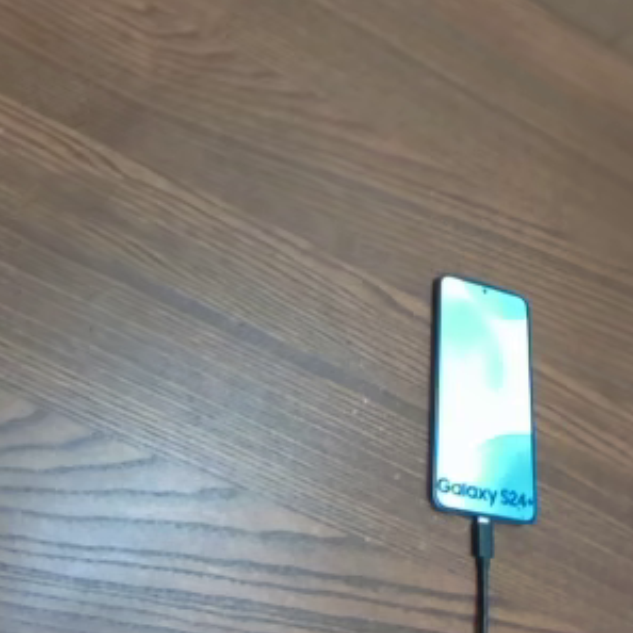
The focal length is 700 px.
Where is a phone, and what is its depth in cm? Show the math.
Pixel: (480, 344)
Edge pixels: (484, 284), (484, 514)
Size in pixels = 514 - 284 = 230 px
Actual size ≈ 15.4 cm
Depth = focal length × actual size / size in pixels = 700 × 15.4 / 230 = 46.9 cm
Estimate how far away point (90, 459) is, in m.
0.355
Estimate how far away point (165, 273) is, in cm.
41.1
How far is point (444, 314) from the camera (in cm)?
46.9
